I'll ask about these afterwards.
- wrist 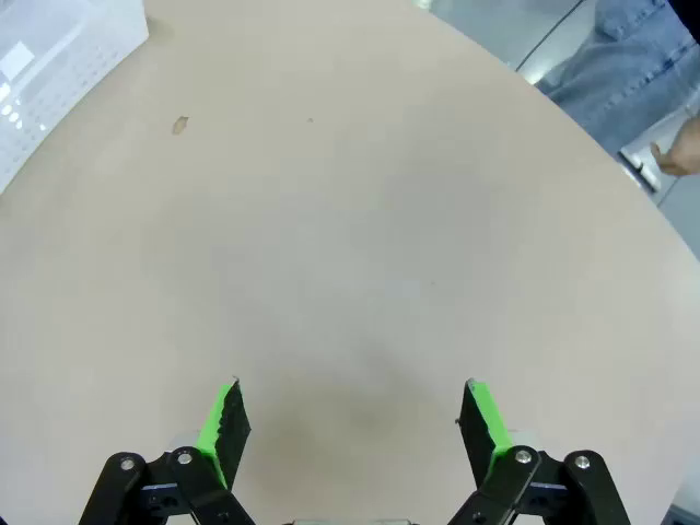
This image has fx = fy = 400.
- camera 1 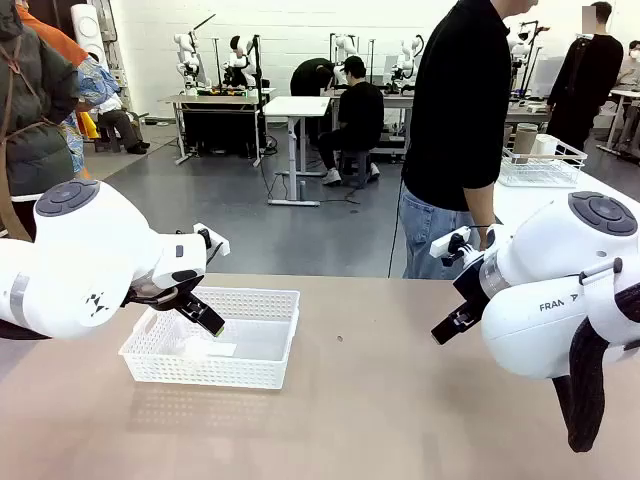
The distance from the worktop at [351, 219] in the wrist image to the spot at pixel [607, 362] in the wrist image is 24.6 centimeters.
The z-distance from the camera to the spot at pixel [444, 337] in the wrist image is 26.6 centimeters.
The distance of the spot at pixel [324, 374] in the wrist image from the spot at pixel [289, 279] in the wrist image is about 6.6 centimeters.
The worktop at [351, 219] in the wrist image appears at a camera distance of 27.0 centimeters.
